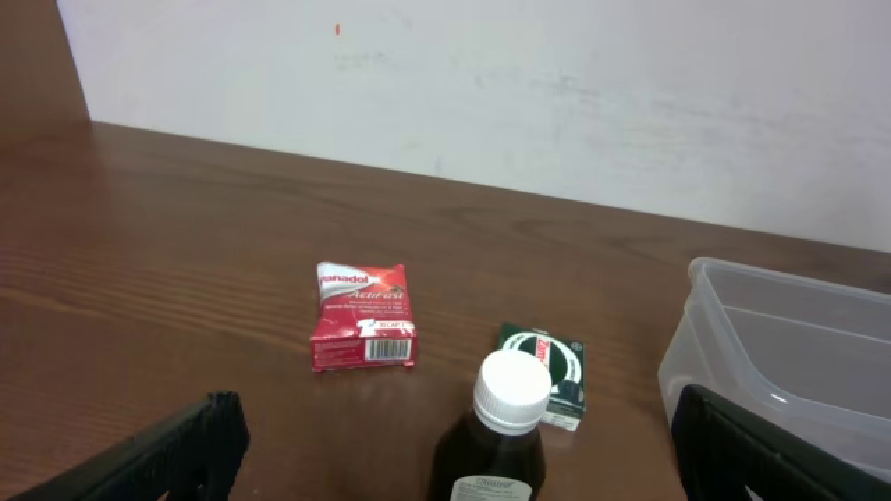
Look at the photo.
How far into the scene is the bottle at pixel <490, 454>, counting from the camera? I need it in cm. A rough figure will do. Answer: around 19 cm
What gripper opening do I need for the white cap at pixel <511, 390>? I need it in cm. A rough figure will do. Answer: around 3 cm
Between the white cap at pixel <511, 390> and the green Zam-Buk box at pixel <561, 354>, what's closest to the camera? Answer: the white cap
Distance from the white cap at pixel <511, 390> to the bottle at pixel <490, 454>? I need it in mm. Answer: around 33 mm
